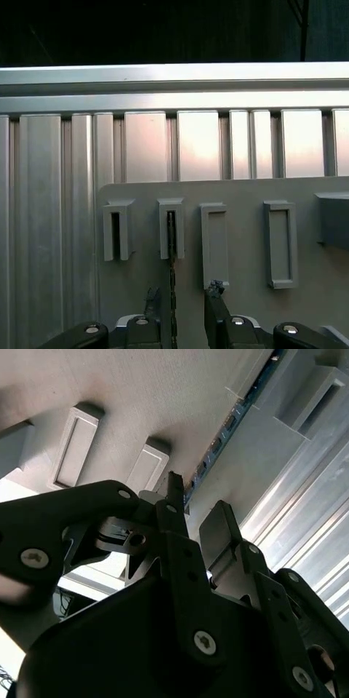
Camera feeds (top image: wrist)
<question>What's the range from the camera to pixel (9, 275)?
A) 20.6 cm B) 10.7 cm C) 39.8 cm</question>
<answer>A)</answer>
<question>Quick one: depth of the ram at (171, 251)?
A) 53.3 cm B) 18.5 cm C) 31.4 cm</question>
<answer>B)</answer>
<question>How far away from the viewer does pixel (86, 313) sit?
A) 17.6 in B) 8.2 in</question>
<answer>B)</answer>
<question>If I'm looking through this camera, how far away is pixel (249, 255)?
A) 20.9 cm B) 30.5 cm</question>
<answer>A)</answer>
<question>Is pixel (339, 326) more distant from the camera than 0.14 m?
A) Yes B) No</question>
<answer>A)</answer>
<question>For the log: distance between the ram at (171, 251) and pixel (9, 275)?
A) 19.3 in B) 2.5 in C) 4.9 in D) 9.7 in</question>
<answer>C)</answer>
